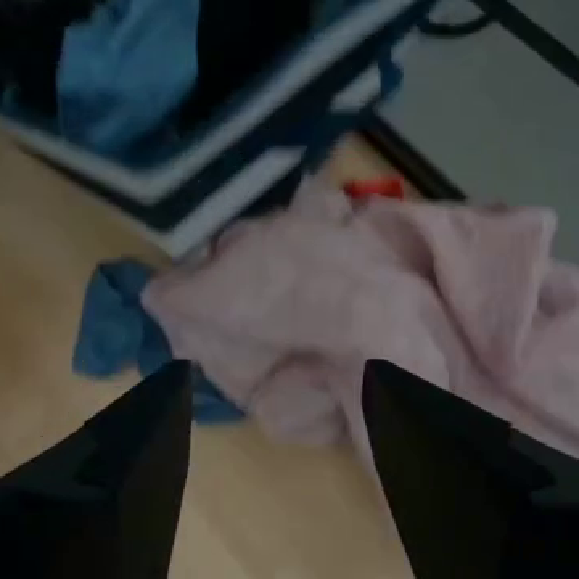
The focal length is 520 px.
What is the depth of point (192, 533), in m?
0.42
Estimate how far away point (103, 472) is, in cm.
6.2
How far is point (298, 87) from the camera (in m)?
0.28
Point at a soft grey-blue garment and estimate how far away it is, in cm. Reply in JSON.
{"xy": [129, 58], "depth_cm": 24.2}
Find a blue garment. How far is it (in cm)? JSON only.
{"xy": [121, 338], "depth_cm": 43.8}
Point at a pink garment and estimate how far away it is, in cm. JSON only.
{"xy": [336, 283], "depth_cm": 37.7}
